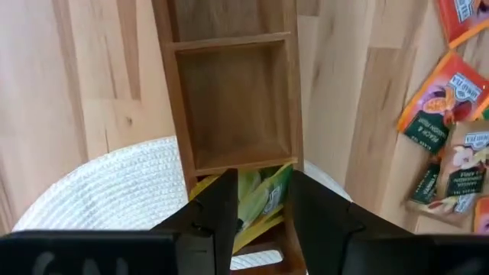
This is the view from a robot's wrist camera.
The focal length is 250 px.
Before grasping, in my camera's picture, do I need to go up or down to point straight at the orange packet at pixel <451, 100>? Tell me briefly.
Needs to go up.
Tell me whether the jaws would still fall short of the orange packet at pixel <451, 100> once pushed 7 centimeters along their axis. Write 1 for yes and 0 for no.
1
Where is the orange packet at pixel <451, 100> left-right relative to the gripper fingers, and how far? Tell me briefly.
Best guess: 16.9 centimeters right.
